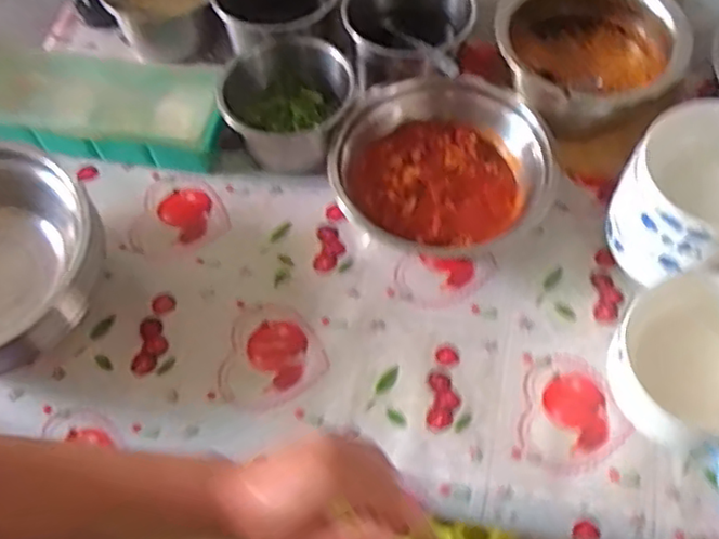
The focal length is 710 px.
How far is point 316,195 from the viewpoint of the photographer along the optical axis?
825mm

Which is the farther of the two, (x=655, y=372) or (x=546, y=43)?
(x=546, y=43)

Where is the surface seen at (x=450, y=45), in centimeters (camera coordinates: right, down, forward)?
(10.6, -25.8, 81.9)

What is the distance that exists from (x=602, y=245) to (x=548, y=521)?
12.18 inches

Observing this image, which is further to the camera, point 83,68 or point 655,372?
point 83,68

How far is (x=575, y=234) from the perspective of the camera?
0.791 meters

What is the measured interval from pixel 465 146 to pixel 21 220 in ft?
1.604

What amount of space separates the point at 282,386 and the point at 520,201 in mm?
331

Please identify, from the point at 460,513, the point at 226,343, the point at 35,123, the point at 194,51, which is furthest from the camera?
the point at 194,51

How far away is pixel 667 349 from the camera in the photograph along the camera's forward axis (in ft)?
2.310

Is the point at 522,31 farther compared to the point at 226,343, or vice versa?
the point at 522,31

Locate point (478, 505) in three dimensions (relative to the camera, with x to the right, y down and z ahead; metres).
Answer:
(0.109, 0.218, 0.653)

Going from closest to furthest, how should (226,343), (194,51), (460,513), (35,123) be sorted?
(460,513) → (226,343) → (35,123) → (194,51)

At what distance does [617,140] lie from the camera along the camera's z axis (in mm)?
840

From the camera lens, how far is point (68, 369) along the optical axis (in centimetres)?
73.8

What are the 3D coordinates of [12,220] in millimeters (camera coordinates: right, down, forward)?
(-356, -51, 744)

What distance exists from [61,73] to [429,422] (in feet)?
1.956

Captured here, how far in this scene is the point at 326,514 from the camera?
0.407 metres

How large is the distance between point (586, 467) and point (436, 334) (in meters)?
0.193

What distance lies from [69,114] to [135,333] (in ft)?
0.882

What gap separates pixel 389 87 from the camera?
82.0 cm

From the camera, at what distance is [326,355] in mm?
731

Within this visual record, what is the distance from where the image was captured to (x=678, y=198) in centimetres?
67.7
